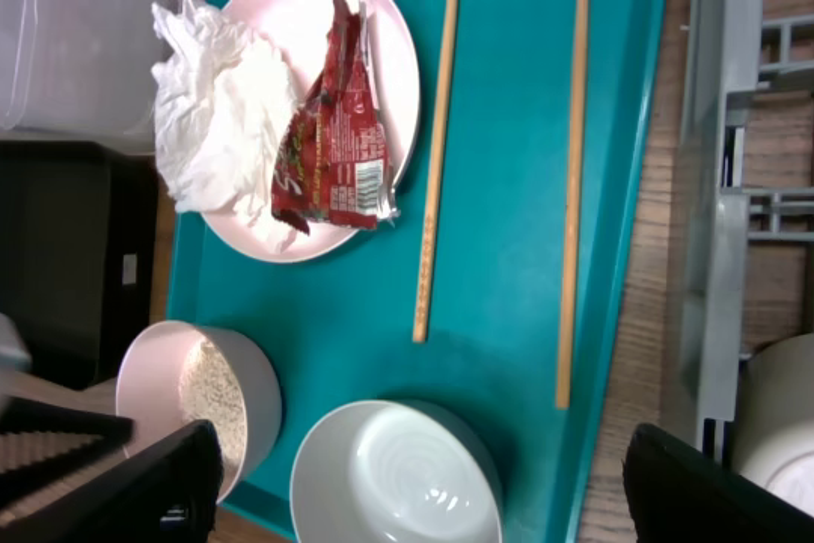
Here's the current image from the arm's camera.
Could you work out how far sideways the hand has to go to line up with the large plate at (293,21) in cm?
Roughly 8.5 cm left for the large plate at (293,21).
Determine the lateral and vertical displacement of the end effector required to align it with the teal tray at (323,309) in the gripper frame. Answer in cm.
The in-plane displacement from the gripper axis to the teal tray at (323,309) amounts to 6.4 cm left and 8.4 cm down.
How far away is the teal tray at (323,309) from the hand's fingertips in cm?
approx 23.0 cm
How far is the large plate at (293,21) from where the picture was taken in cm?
It's about 31.7 cm away.
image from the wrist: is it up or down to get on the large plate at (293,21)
That's a move up.
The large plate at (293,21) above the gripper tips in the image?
Yes.
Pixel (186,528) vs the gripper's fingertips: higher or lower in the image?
In the image, pixel (186,528) appears lower than the gripper's fingertips.
